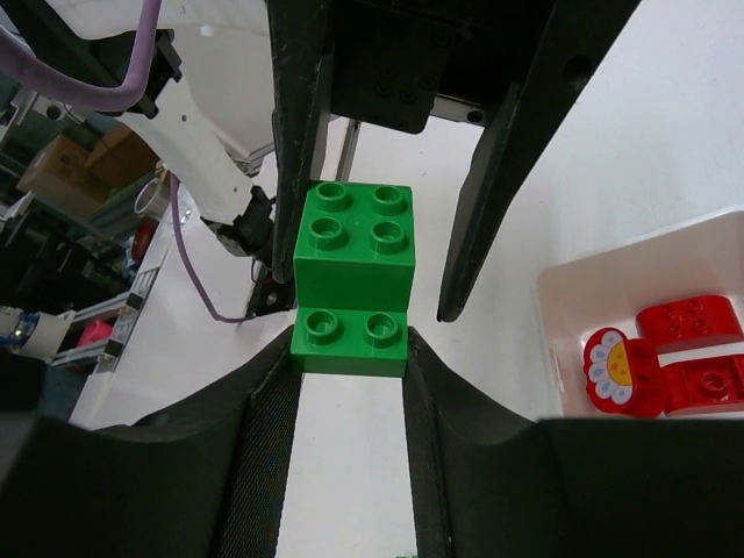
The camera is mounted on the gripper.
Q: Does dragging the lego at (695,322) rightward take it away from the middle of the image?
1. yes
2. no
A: 1.
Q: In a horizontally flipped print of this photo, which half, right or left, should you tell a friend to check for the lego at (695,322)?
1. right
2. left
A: 2.
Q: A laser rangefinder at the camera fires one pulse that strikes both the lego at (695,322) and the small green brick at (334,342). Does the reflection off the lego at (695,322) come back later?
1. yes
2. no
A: 1.
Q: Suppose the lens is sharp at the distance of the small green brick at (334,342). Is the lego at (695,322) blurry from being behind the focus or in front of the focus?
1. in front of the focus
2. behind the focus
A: 2.
